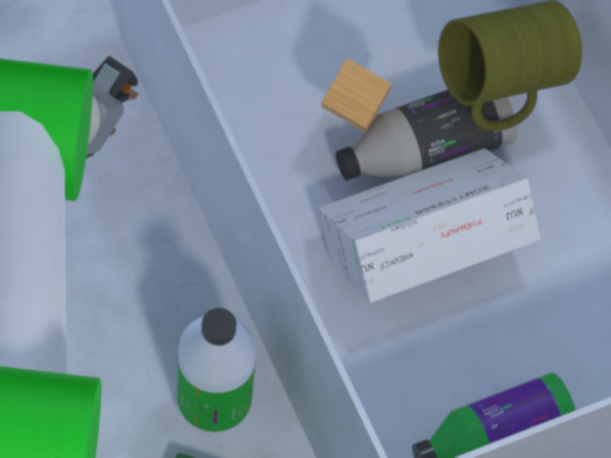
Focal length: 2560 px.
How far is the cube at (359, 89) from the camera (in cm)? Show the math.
Physical span ≈ 5.1 cm
Edges: (342, 118), (370, 71)
Span in pixels = sqrt((370 - 342)^2 + (118 - 71)^2) = 55 px
Depth = focal length * physical span / span in pixels = 2560 * 5.1 / 55 = 237.4 cm
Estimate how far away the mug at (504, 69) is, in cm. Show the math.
Physical span ≈ 13.1 cm
Edges: (444, 81), (582, 54)
Span in pixels = sqrt((582 - 444)^2 + (81 - 54)^2) = 141 px
Depth = focal length * physical span / span in pixels = 2560 * 13.1 / 141 = 237.8 cm
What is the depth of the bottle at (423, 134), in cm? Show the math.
Physical span ≈ 6.5 cm
Edges: (413, 101), (433, 166)
Span in pixels = sqrt((433 - 413)^2 + (166 - 101)^2) = 68 px
Depth = focal length * physical span / span in pixels = 2560 * 6.5 / 68 = 244.7 cm
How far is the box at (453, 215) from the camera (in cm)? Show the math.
Physical span ≈ 19.9 cm
Edges: (331, 259), (529, 188)
Span in pixels = sqrt((529 - 331)^2 + (259 - 188)^2) = 210 px
Depth = focal length * physical span / span in pixels = 2560 * 19.9 / 210 = 242.6 cm
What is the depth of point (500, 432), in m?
2.286
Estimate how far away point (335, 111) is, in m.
2.389
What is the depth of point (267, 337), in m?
2.351
